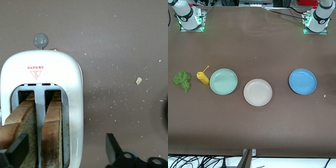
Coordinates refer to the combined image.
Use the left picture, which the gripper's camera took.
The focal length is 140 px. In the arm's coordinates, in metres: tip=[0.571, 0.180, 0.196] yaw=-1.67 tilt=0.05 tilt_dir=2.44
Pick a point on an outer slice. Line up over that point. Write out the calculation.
Outer slice: at (22, 119)
Spot straight below the gripper: (70, 122)
Offset right in the image ≈ -0.057 m
Offset up in the image ≈ 0.019 m
Image right, in the arm's axes = (cos(yaw), sin(yaw)) = (cos(-1.67), sin(-1.67)) = (-0.099, -0.995)
Image up, in the arm's axes = (-sin(yaw), cos(yaw)) = (0.995, -0.099)
Move = offset right * image right + offset up * image up = -0.057 * (-0.099, -0.995) + 0.019 * (0.995, -0.099) = (0.025, 0.055) m
New position = tip + move = (0.571, 0.180) + (0.025, 0.055) = (0.596, 0.235) m
Length of the move = sqrt(0.025^2 + 0.055^2) = 0.060 m
Already lined up (within 0.02 m)? 0.060 >= 0.02, so no
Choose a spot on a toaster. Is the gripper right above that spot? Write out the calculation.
Toaster: at (41, 68)
Spot straight below the gripper: (70, 122)
Offset right in the image ≈ -0.039 m
Offset up in the image ≈ 0.083 m
Image right, in the arm's axes = (cos(yaw), sin(yaw)) = (cos(-1.67), sin(-1.67)) = (-0.099, -0.995)
Image up, in the arm's axes = (-sin(yaw), cos(yaw)) = (0.995, -0.099)
Move = offset right * image right + offset up * image up = -0.039 * (-0.099, -0.995) + 0.083 * (0.995, -0.099) = (0.086, 0.031) m
New position = tip + move = (0.571, 0.180) + (0.086, 0.031) = (0.657, 0.211) m
Length of the move = sqrt(0.086^2 + 0.031^2) = 0.091 m
Lined up (within 0.02 m)? 0.091 >= 0.02, so no
